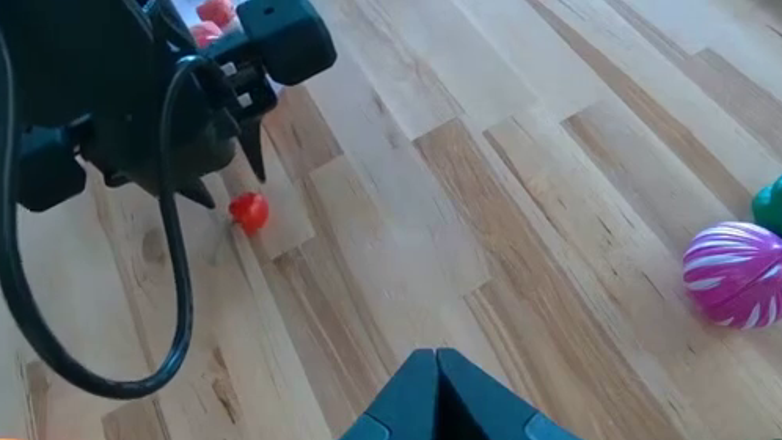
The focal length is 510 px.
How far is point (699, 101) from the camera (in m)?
0.325
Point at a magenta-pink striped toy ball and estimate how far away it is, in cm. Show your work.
Pixel: (743, 264)
Opposite edges: (745, 223), (745, 327)
Size in the image = 327 - 223 = 104 px
Actual size ~ 5.2 cm
Depth = focal length * actual size / size in the image = 510 * 5.2 / 104 = 25.5 cm
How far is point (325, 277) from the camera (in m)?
0.330
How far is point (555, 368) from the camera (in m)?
0.282
